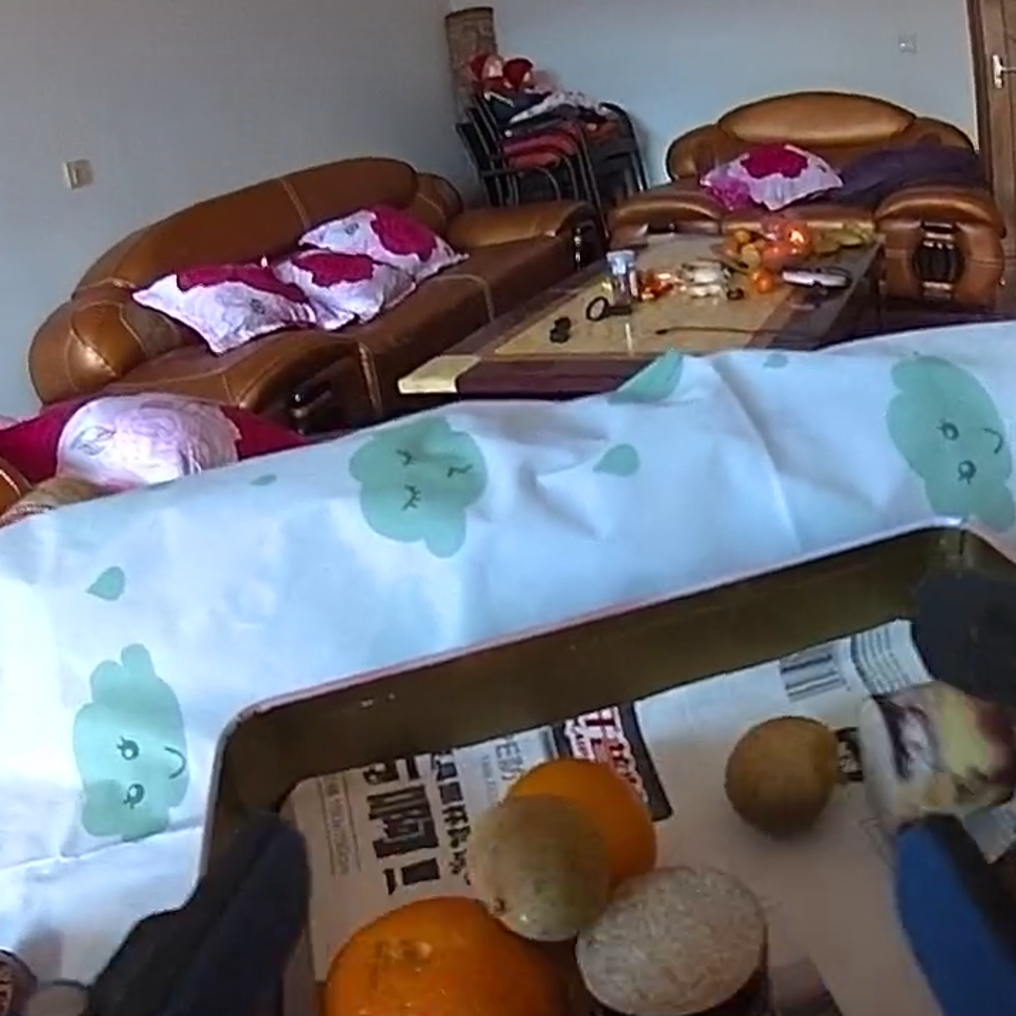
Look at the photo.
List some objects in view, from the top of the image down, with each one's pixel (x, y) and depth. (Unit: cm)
brown leather sofa: [941, 244]; 285.3 cm
brown leather sofa: [99, 339]; 208.3 cm
small brown-green fruit: [781, 774]; 19.4 cm
orange tangerine: [626, 824]; 17.5 cm
small brown-green fruit: [540, 865]; 14.6 cm

